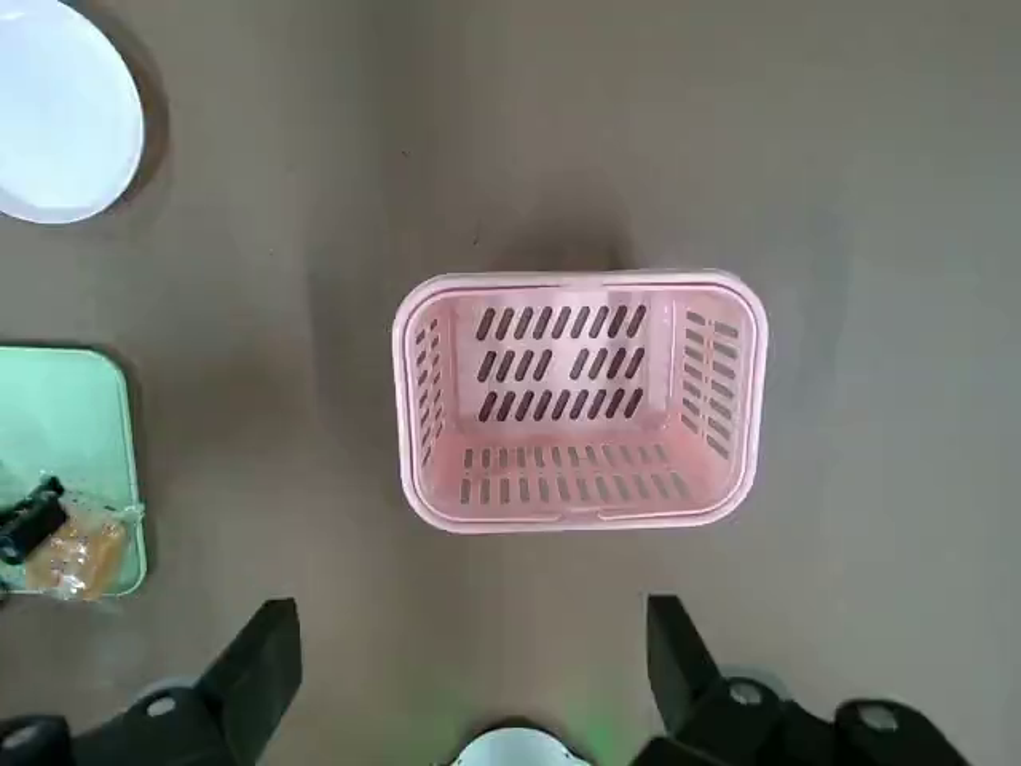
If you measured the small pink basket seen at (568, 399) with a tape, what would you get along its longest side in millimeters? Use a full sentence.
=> Measured along its longest side, the small pink basket seen at (568, 399) is about 274 millimeters.
